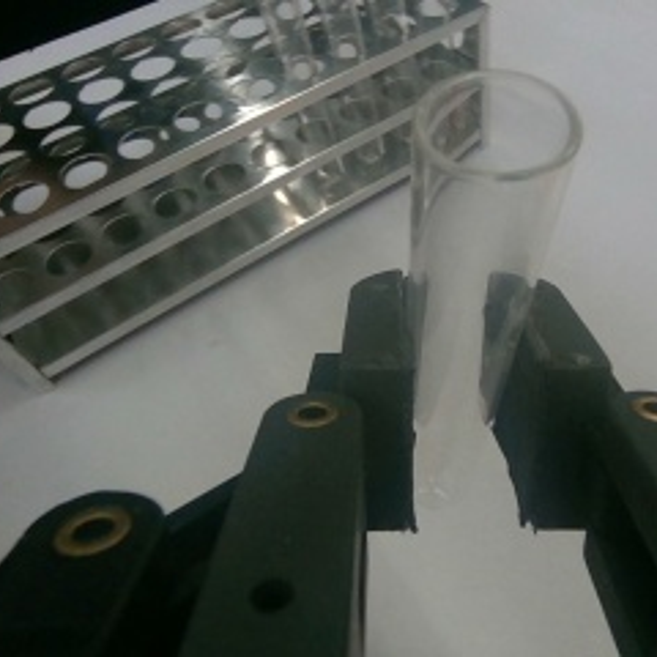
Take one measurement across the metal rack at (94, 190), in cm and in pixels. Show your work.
Actual size ≈ 11.4 cm
Opposite edges: (134, 36), (262, 256)
Size in the image = sqrt((262 - 134)^2 + (256 - 36)^2) = 255 px
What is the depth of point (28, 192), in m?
0.209
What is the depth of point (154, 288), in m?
0.252
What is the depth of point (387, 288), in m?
0.100
